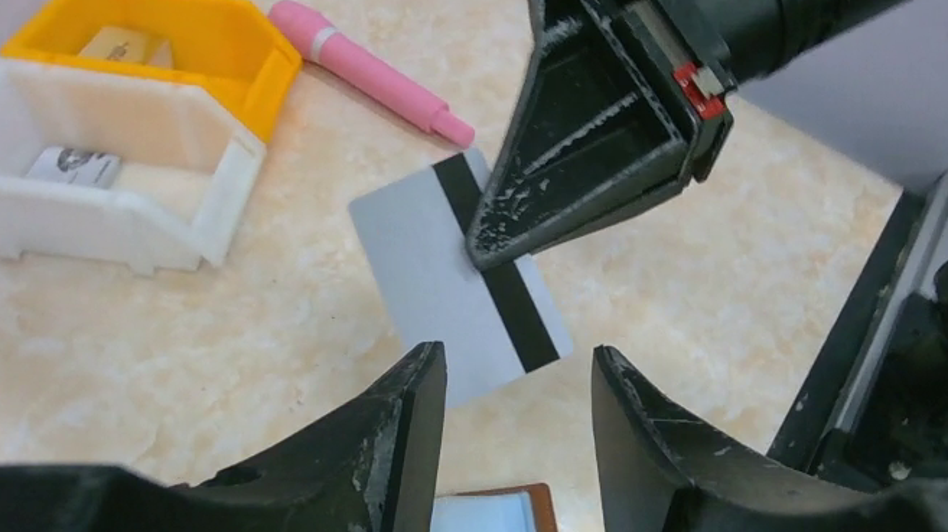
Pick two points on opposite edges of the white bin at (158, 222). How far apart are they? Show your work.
Real size ≈ 13.2 cm
Edges: (64, 254), (92, 72)
Apparent size = sqrt((92 - 64)^2 + (254 - 72)^2) = 184 px
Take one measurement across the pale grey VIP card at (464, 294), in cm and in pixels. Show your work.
Real size ≈ 8.4 cm
Edges: (408, 176), (507, 382)
Apparent size = sqrt((507 - 408)^2 + (382 - 176)^2) = 229 px
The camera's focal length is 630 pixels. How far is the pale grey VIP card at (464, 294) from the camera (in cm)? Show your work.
Distance = focal length * real size / apparent size = 630 * 8.4 / 229 = 23.1 cm
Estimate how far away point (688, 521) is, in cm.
6.2
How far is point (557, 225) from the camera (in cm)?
21.4
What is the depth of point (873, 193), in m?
0.63
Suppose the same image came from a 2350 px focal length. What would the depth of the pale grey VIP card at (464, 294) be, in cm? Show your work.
Distance = focal length * real size / apparent size = 2350 * 8.4 / 229 = 86.2 cm
